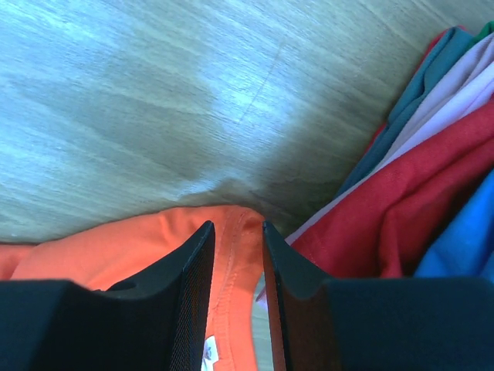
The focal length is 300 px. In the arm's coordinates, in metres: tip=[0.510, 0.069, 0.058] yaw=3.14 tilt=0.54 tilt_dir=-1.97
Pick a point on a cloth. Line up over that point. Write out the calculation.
Cloth: at (450, 48)
Where the gripper would land: (224, 196)
Error right in the picture ≈ 0.119 m
Error up in the picture ≈ 0.081 m
Picture right, in the arm's axes = (cos(yaw), sin(yaw)) = (cos(3.14), sin(3.14)) = (-1.000, 0.002)
Picture up, in the arm's axes = (-sin(yaw), cos(yaw)) = (-0.002, -1.000)
Move = error right · picture right + error up · picture up = 0.119 · (-1.000, 0.002) + 0.081 · (-0.002, -1.000) = (-0.119, -0.081) m
Goal = tip + move = (0.510, 0.069) + (-0.119, -0.081) = (0.391, -0.012) m
Length of the move = √((-0.119)² + (-0.081)²) = 0.144 m
Lined up before the move (within 0.02 m)? 0.144 ≥ 0.02, so no
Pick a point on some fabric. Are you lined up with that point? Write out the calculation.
Fabric: at (98, 256)
Where the gripper would land: (224, 196)
Error right in the picture ≈ -0.072 m
Error up in the picture ≈ -0.021 m
Picture right, in the arm's axes = (cos(yaw), sin(yaw)) = (cos(3.14), sin(3.14)) = (-1.000, 0.002)
Picture up, in the arm's axes = (-sin(yaw), cos(yaw)) = (-0.002, -1.000)
Move = error right · picture right + error up · picture up = -0.072 · (-1.000, 0.002) + (-0.021) · (-0.002, -1.000) = (0.072, 0.021) m
Goal = tip + move = (0.510, 0.069) + (0.072, 0.021) = (0.582, 0.090) m
Length of the move = √(0.072² + 0.021²) = 0.075 m
Lined up (within 0.02 m)? 0.075 ≥ 0.02, so no
